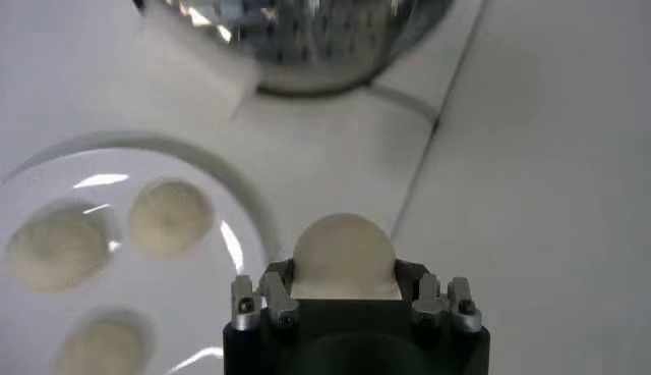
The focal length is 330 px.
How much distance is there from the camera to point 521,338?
21.89 inches

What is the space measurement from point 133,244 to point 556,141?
671 mm

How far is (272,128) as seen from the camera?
486 millimetres

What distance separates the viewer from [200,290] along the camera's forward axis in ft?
1.47

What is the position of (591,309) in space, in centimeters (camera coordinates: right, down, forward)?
(46.8, 21.4, 58.9)

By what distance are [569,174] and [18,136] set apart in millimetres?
807

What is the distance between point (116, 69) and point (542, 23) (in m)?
0.63

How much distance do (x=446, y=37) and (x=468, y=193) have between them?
0.28m

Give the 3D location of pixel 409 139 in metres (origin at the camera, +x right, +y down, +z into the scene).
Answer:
(0.135, -0.084, 0.561)

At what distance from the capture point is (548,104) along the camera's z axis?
0.55 metres

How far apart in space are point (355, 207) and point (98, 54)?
40.4 centimetres

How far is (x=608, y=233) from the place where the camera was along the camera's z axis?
0.59 metres

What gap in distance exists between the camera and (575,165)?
0.58 metres

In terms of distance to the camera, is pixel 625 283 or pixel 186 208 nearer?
pixel 186 208

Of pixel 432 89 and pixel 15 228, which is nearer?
pixel 15 228

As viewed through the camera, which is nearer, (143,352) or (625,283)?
(143,352)

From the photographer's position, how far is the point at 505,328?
54.7 cm

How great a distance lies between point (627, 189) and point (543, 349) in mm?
323

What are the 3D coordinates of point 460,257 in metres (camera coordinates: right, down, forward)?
(0.205, 0.107, 0.520)

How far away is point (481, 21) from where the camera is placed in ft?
1.84

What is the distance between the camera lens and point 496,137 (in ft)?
1.77
